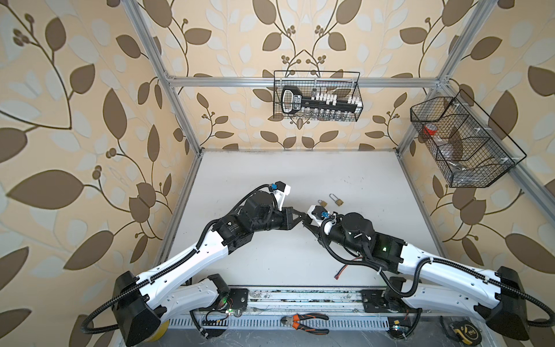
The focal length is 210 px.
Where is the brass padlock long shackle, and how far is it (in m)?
(339, 202), 1.006 m
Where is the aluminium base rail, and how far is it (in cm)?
(340, 308), 73.9 cm
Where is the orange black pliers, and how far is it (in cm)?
(293, 321), 70.7 cm
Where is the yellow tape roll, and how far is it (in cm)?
(164, 327), 70.4 cm
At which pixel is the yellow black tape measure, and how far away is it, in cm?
(468, 332), 66.5 cm
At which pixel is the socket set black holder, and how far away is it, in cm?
(324, 103), 83.9 cm
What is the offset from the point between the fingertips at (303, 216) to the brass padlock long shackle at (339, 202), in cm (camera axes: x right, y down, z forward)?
19.2, -0.3, 30.3
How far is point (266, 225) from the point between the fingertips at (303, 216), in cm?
15.5
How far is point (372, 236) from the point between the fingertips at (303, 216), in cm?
22.3
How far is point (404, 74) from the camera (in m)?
0.93
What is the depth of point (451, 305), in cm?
51.9
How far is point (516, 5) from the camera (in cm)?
64.9
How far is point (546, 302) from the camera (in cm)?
39.0
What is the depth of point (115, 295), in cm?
41.8
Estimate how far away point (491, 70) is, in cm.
70.5
